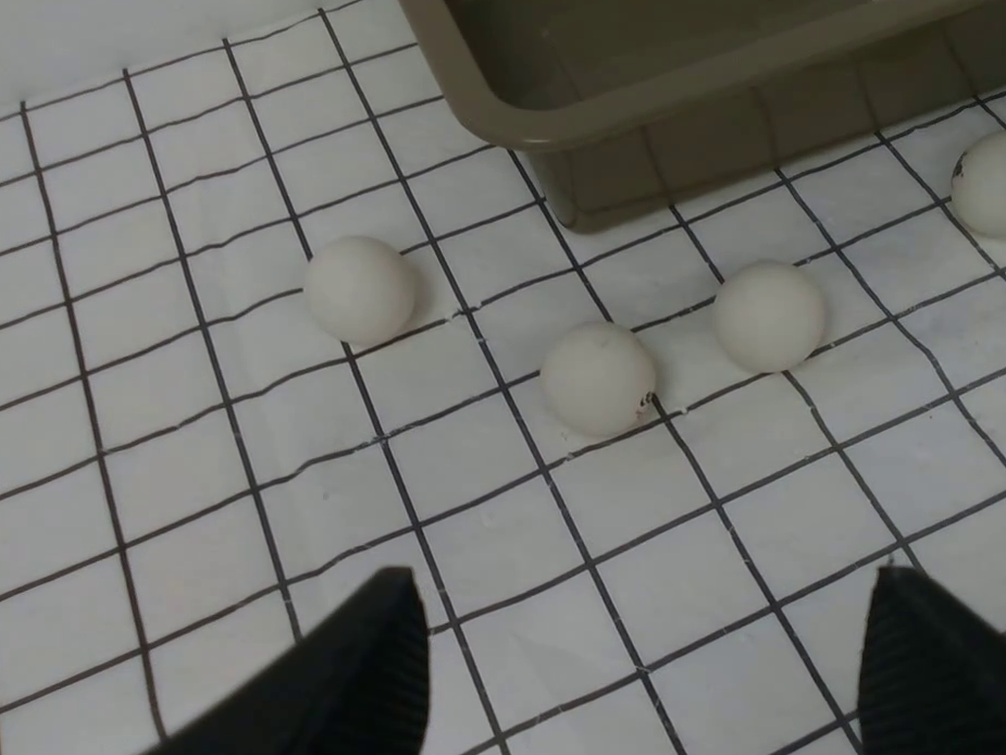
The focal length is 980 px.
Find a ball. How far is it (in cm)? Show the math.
Location: (360, 276)
Opposite edges: (308, 269), (413, 311)
Span in the image = √((413 - 308)² + (311 - 269)²) = 113 px
True span ≈ 4.1 cm
Depth = focal length × true span / span in the image = 980 × 4.1 / 113 = 35.6 cm
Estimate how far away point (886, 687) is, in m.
0.11
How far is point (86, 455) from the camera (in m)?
0.36
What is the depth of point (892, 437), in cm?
34.9
